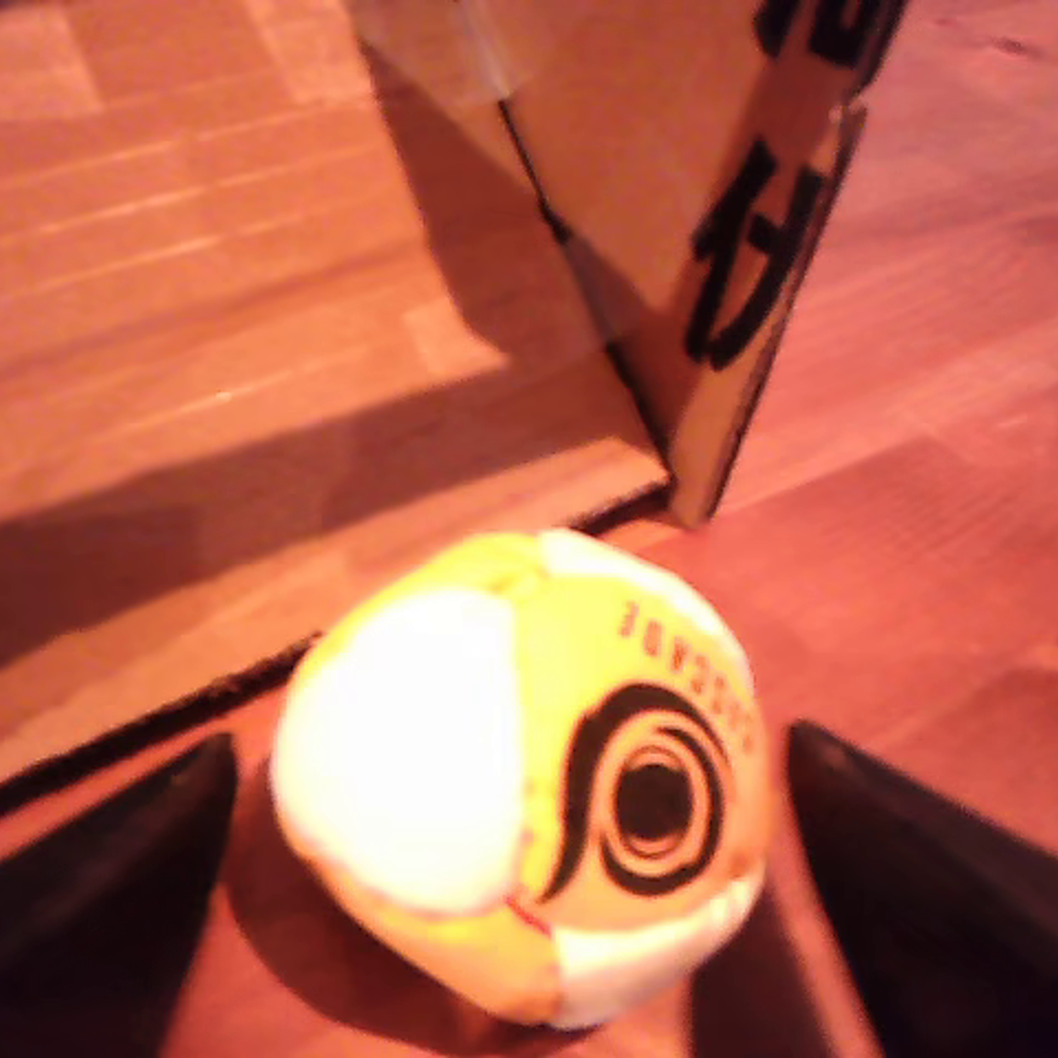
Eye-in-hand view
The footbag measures 0.060 m across.
